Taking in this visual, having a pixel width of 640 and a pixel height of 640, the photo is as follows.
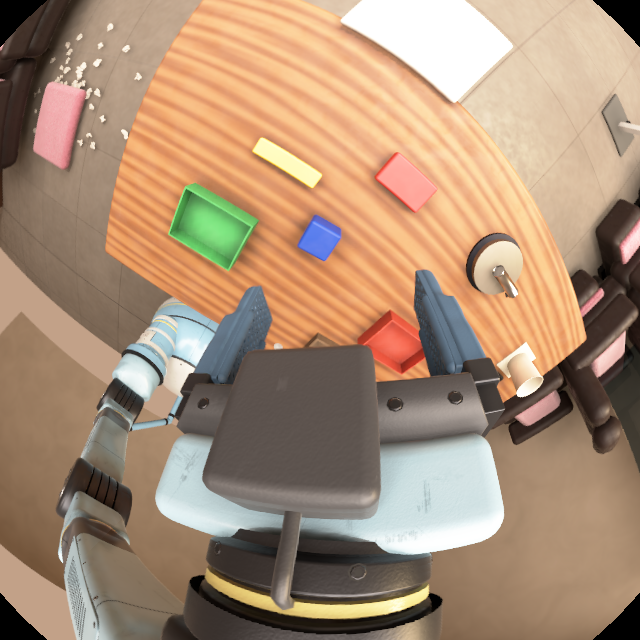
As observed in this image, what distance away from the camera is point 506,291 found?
40.8 cm

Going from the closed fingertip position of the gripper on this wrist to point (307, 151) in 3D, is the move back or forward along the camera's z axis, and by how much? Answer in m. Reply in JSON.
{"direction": "forward", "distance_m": 0.183}

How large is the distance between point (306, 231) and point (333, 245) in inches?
1.92

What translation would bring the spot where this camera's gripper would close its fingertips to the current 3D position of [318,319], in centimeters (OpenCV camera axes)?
(-1.5, 1.4, 39.4)

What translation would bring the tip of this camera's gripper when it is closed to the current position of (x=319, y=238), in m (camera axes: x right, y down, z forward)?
(-0.013, -0.115, 0.232)

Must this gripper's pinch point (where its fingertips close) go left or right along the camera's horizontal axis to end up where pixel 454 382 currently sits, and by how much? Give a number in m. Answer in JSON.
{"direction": "right", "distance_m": 0.028}

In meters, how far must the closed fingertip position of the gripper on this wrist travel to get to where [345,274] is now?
0.329

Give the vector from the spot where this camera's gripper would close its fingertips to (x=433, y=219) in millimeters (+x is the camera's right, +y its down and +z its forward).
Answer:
(187, -161, 232)

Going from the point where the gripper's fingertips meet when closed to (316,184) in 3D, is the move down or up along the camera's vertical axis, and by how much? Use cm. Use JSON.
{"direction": "up", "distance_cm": 20.7}

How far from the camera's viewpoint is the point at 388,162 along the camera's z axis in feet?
1.062

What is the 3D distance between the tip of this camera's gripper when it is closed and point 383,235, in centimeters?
31.1

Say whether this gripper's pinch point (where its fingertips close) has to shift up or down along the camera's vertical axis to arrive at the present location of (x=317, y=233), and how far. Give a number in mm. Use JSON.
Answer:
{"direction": "up", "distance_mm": 121}

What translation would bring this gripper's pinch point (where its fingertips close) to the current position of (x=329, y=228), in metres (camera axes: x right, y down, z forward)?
(0.003, -0.130, 0.226)

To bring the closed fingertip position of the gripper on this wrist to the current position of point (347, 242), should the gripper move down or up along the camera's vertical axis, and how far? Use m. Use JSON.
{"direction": "up", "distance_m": 0.123}

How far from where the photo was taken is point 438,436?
56mm

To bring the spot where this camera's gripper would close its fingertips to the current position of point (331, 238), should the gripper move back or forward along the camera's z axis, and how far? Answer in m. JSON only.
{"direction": "forward", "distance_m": 0.231}

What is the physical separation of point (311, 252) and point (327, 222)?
58 millimetres

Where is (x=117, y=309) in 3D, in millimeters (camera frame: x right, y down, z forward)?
(-1774, -92, 1724)

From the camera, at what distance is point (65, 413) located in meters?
2.001

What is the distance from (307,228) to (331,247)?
0.050m
